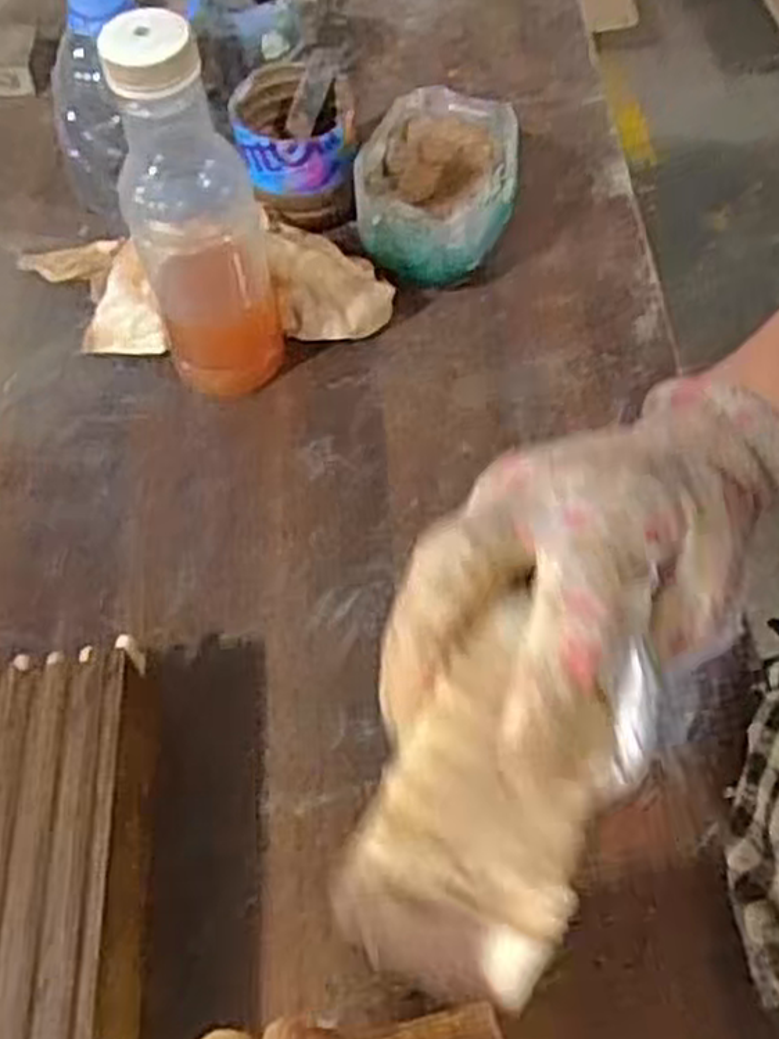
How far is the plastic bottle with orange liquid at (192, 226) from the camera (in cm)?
52.8
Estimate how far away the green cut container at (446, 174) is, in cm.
63.2
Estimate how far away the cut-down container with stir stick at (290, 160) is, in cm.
64.8
